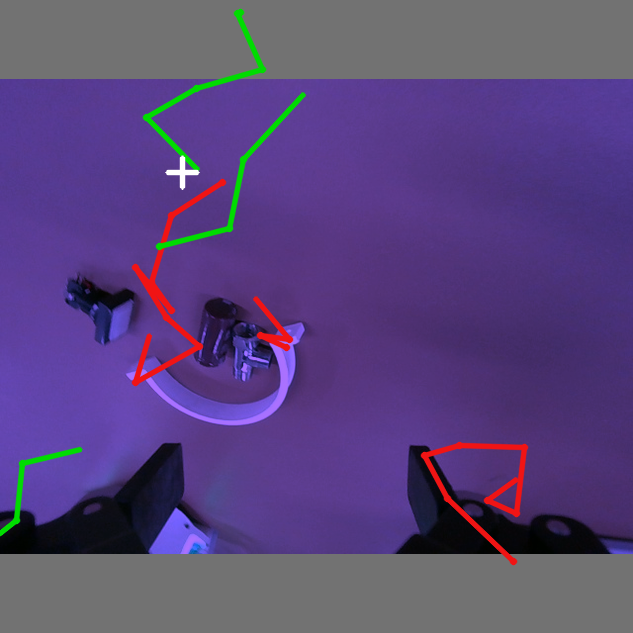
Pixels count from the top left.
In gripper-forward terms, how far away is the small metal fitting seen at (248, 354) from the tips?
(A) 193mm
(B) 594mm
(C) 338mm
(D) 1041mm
A
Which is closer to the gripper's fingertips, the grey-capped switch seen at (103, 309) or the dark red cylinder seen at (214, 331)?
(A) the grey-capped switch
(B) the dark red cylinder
B
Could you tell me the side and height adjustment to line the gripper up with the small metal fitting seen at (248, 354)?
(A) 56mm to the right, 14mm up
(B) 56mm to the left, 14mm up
B
